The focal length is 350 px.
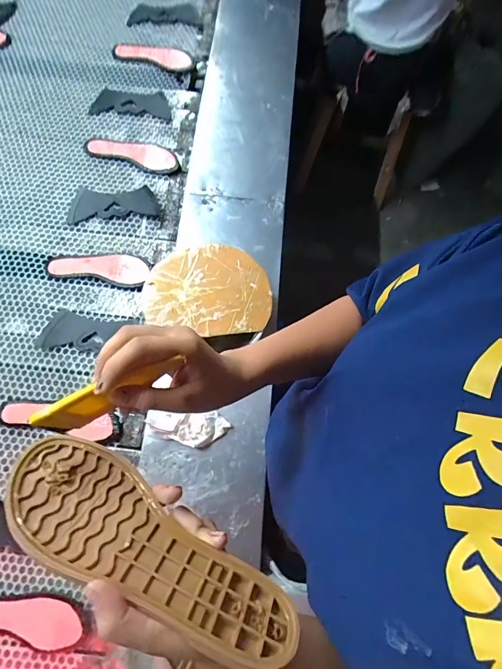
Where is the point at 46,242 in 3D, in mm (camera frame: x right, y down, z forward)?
(-464, -209, 795)

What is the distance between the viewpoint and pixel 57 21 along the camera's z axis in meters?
0.990

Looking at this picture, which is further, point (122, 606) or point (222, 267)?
point (222, 267)

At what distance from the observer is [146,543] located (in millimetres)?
259

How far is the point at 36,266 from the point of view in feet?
2.541

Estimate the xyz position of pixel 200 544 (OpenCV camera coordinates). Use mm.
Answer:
(-39, 161, 268)

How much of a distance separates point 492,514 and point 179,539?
20.9cm

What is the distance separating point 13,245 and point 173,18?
0.871 m

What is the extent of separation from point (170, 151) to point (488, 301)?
869 millimetres

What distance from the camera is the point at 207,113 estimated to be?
0.952 m

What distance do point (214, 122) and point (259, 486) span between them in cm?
89.3

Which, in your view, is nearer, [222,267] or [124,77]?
[222,267]

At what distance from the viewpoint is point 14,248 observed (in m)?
0.787

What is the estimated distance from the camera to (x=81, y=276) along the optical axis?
0.777 m

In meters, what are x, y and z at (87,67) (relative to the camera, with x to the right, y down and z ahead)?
(-0.458, -0.750, 0.985)

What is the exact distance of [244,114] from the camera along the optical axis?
35.71 inches

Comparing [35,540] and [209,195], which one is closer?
[35,540]

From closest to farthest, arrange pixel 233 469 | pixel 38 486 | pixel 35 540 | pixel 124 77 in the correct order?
pixel 35 540 → pixel 38 486 → pixel 233 469 → pixel 124 77

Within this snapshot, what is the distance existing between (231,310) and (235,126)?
21.19 inches

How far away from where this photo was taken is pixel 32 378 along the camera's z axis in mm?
713

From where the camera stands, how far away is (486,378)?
20.3cm

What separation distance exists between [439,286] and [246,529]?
0.542 m

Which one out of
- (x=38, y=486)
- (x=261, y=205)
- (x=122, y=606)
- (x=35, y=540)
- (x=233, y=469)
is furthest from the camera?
(x=261, y=205)
